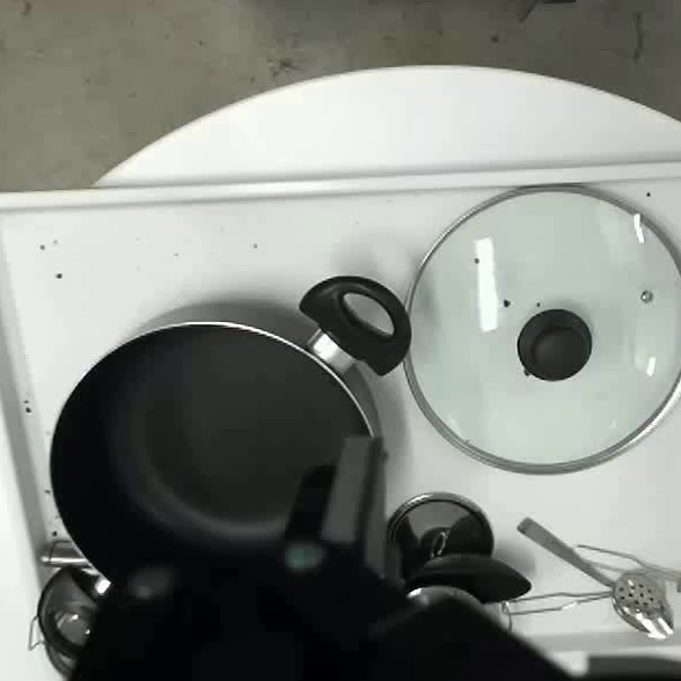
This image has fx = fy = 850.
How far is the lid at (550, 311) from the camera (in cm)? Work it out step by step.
Real span ≈ 24.5 cm
Endpoints: (550, 188), (550, 473)
Span in pixels = 473 - 188 = 285 px
Distance from the camera = focal length × real span / span in pixels = 850 × 24.5 / 285 = 73.1 cm
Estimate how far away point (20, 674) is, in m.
0.823
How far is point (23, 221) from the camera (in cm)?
68.4
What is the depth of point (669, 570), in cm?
78.3
